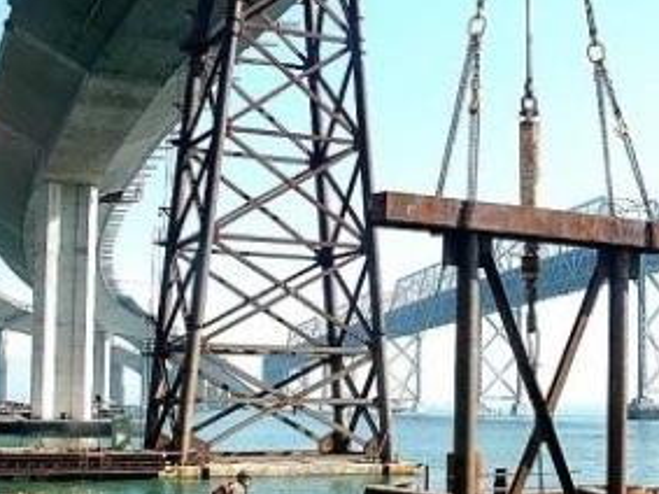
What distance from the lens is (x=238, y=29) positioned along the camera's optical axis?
3987 centimetres

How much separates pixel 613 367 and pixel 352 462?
29.7 m

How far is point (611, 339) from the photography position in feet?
42.3

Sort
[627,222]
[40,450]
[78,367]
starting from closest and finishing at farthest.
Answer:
[627,222], [40,450], [78,367]

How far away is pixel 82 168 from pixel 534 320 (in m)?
61.3

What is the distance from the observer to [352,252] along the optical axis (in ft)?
134

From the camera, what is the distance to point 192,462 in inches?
1589

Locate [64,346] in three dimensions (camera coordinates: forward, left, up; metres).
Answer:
(71.17, 15.39, -5.81)

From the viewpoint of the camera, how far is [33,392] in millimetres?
71012

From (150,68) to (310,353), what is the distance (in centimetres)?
2486

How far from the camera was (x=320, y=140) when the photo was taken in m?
41.2

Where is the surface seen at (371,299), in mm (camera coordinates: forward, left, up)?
(40271, -1419, -1769)

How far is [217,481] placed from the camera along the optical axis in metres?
41.2

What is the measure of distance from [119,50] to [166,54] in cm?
246

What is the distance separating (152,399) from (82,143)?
27279 mm

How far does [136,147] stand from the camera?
75.4 meters

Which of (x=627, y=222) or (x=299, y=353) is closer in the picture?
(x=627, y=222)

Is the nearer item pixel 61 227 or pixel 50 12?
pixel 50 12

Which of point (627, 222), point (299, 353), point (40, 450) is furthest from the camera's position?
point (40, 450)

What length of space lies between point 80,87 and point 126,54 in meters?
4.39

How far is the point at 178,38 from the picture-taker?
5620 centimetres

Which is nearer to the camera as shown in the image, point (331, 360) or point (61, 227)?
point (331, 360)

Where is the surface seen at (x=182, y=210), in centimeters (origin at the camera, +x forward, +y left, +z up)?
(4165, 498, 121)
